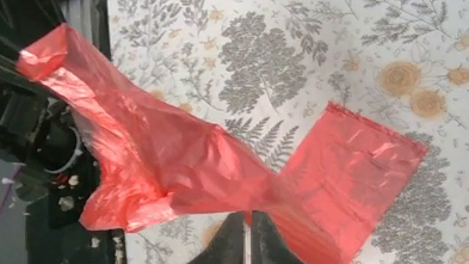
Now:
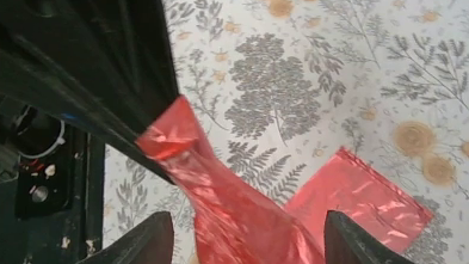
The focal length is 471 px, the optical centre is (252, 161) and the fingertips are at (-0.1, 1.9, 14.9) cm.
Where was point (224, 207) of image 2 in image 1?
[109, 115]
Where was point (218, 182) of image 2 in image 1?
[100, 91]
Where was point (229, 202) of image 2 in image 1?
[115, 109]
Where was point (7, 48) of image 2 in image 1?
out of view
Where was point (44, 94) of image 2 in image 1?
out of view
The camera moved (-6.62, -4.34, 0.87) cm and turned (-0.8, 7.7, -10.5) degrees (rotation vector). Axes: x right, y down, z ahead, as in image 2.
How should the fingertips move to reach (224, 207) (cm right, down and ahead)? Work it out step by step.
In image 1: (109, 115)
Lens distortion: small
Without the rotation = (109, 115) rotated by (0.8, -7.7, 10.5) degrees = (49, 73)
Shift in x = 49 − 224 = -175 px
Pixels from centre = 49 − 252 = -203 px
Depth = (focal length × move right − pixels from centre × move ahead) ÷ shift = (471 × (-6.62) − (-203) × 0.87) ÷ (-175) = (-3118.02 − (-176.61)) ÷ (-175) = -2941.41 ÷ (-175) = 16.8 cm
Right of the camera = (x − centre x) × depth ÷ focal length = (224 − 252) × 16.8 ÷ 471 = -1.0 cm
Down from the camera = (y − centre y) × depth ÷ focal length = (207 − 161) × 16.8 ÷ 471 = 1.6 cm
Offset = (right, down, depth) − fingertips = (-1.0, 1.6, 16.8) − (-0.1, 1.9, 14.9) = (-0.9, -0.3, 1.9) cm
Would the fingertips close on that exact spot? maybe
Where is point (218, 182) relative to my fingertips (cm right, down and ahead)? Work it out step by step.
In image 1: (100, 91)
Lens distortion: small
Without the rotation = (100, 91) rotated by (0.8, -7.7, 10.5) degrees = (44, 46)
Shift in x = 44 − 218 = -174 px
Pixels from centre = 44 − 252 = -208 px
Depth = (focal length × move right − pixels from centre × move ahead) ÷ shift = (471 × (-6.62) − (-208) × 0.87) ÷ (-174) = (-3118.02 − (-180.96)) ÷ (-174) = -2937.06 ÷ (-174) = 16.9 cm
Right of the camera = (x − centre x) × depth ÷ focal length = (218 − 252) × 16.9 ÷ 471 = -1.2 cm
Down from the camera = (y − centre y) × depth ÷ focal length = (182 − 161) × 16.9 ÷ 471 = 0.8 cm
Offset = (right, down, depth) − fingertips = (-1.2, 0.8, 16.9) − (-0.1, 1.9, 14.9) = (-1.1, -1.1, 2.0) cm
Would the fingertips close on that exact spot? no
